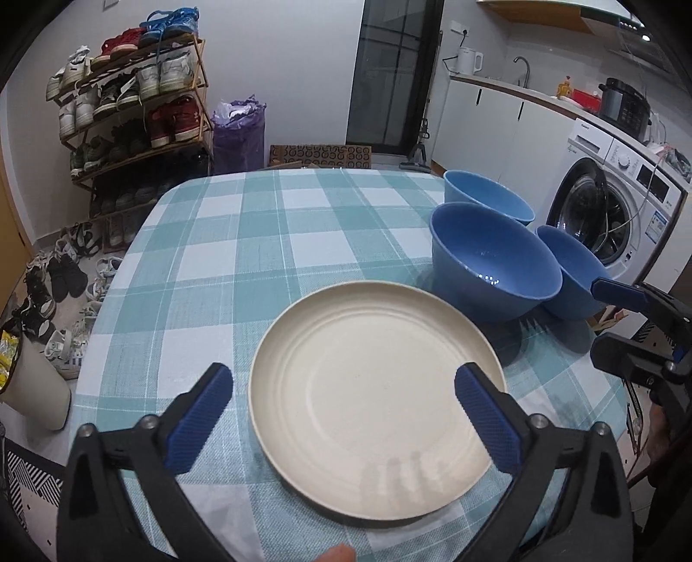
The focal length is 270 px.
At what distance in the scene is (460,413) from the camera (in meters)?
0.192

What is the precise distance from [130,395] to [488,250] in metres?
0.445

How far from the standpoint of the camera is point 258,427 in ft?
0.482

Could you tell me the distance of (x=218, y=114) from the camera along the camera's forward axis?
2.298 ft

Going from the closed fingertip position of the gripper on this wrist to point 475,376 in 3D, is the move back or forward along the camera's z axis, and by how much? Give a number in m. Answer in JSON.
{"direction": "back", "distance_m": 0.037}

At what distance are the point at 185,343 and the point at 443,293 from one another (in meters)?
0.273

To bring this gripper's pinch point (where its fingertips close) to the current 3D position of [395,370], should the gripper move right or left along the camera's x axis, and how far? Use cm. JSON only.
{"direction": "right", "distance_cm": 4.4}

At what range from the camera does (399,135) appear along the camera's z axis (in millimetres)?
1829

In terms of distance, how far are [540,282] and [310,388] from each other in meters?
0.278

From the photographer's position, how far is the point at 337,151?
1.145m

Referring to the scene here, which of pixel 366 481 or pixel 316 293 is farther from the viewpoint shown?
pixel 316 293

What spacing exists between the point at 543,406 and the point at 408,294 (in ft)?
0.649

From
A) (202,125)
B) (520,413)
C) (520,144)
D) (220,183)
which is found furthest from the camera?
(520,144)

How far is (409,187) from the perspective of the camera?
534 millimetres

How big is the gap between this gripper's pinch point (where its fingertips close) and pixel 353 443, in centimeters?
9.2

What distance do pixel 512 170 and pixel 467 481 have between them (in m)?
1.622

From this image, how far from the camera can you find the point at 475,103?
4.327ft

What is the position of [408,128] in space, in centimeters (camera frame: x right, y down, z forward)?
(50.3, -124.7, 177.9)

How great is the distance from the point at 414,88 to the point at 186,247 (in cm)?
203.4

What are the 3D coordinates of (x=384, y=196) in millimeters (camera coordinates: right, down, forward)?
(77, -172, 481)

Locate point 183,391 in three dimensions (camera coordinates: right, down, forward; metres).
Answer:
(-0.138, 0.089, 0.185)

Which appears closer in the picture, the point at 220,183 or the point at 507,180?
the point at 220,183

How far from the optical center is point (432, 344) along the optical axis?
0.779 ft

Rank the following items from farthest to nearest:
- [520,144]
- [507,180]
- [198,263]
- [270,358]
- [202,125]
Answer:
[507,180], [520,144], [202,125], [198,263], [270,358]

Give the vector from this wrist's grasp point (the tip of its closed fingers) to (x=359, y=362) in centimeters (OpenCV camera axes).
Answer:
(1.4, 3.0, 9.2)

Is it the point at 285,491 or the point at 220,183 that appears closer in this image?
the point at 285,491

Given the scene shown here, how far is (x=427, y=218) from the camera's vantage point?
43.9 centimetres
